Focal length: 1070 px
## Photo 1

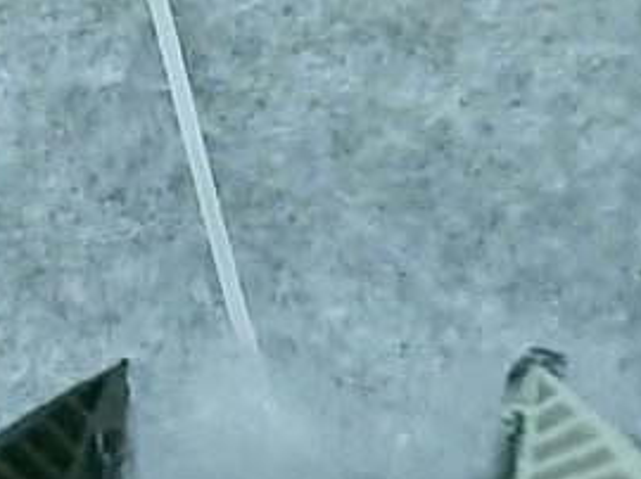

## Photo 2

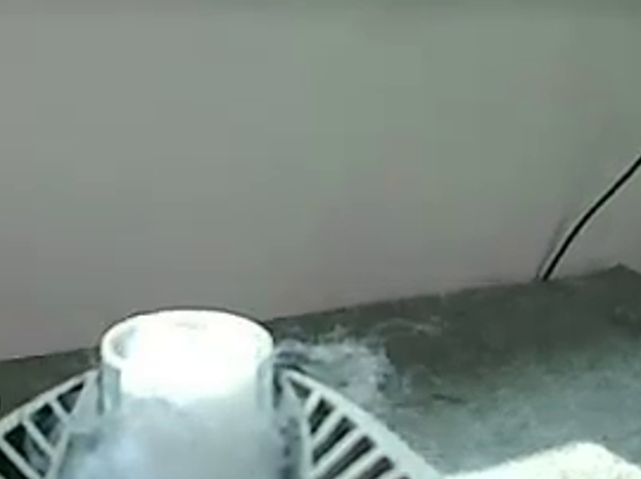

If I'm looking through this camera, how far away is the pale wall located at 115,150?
541 mm
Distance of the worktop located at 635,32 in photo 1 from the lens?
175 mm
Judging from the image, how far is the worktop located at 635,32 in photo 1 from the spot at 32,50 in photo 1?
95 mm
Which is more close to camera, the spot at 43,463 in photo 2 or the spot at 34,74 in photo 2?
the spot at 43,463 in photo 2
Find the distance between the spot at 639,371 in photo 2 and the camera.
723 mm
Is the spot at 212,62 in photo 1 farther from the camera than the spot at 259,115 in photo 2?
no
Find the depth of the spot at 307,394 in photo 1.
189 mm
